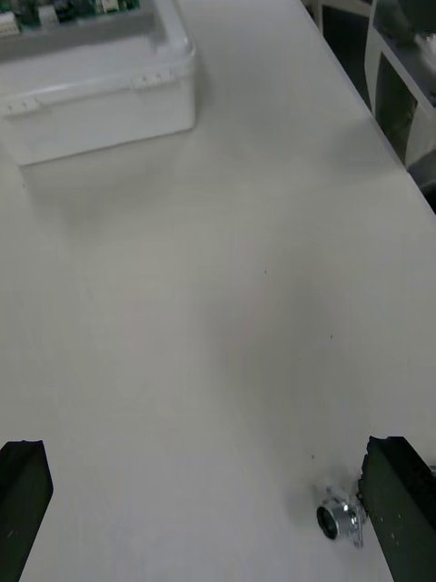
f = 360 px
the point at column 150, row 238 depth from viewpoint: 0.41 meters.
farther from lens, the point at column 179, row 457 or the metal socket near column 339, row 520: The point at column 179, row 457.
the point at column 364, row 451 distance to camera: 0.31 meters.
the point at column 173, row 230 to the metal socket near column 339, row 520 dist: 0.32 meters.
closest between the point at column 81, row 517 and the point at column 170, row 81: The point at column 81, row 517.
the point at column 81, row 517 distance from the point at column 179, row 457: 0.09 meters.
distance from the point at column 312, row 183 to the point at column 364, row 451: 0.30 meters.
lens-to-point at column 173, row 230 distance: 0.41 meters.
